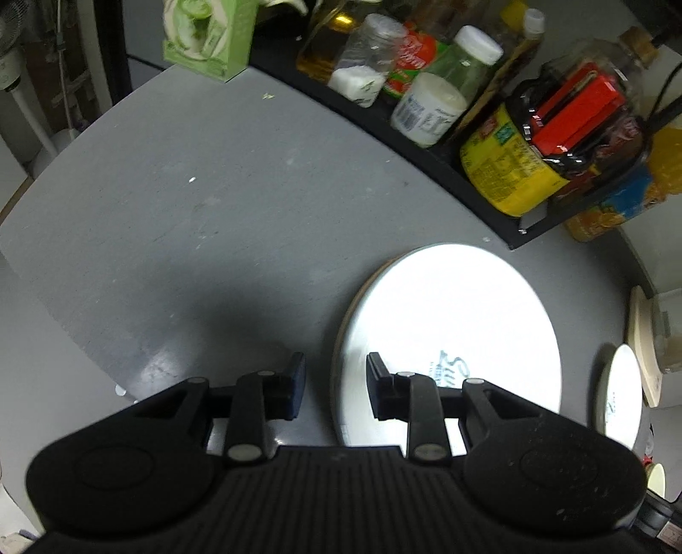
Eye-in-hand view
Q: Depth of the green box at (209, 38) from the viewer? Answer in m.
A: 0.206m
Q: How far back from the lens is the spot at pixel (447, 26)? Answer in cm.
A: 19.7cm
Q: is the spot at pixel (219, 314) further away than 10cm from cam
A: yes
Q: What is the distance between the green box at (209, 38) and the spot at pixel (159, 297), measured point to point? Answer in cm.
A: 23.4cm
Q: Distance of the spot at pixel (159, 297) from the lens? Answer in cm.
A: 18.2cm
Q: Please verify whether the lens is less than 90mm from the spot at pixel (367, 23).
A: no
